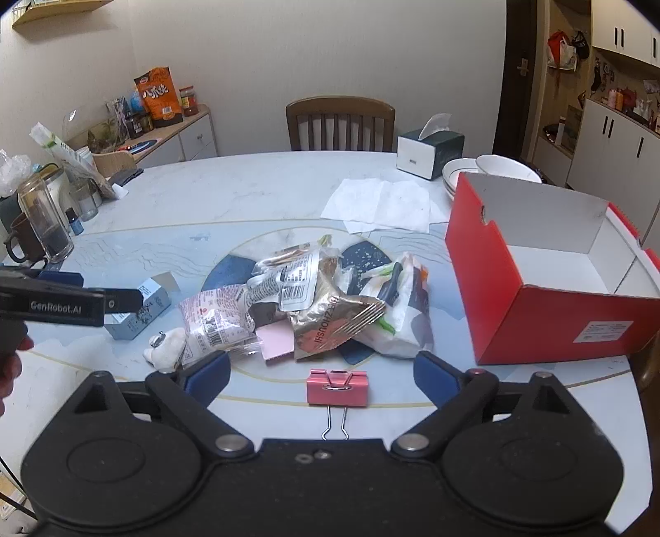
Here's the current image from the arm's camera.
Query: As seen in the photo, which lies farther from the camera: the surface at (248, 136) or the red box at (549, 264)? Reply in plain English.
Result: The surface at (248, 136).
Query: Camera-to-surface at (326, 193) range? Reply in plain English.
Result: Roughly 52.0 centimeters from the viewpoint.
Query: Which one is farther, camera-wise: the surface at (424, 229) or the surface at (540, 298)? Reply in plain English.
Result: the surface at (424, 229)
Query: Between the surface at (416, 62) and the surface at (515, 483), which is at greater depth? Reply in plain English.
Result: The surface at (416, 62) is the more distant one.
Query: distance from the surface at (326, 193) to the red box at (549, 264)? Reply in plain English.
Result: It's about 38.5 centimeters.
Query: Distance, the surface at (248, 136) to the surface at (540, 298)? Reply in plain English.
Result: I'd say 135.1 centimeters.
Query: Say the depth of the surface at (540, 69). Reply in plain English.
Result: Somewhere near 178.9 centimeters.
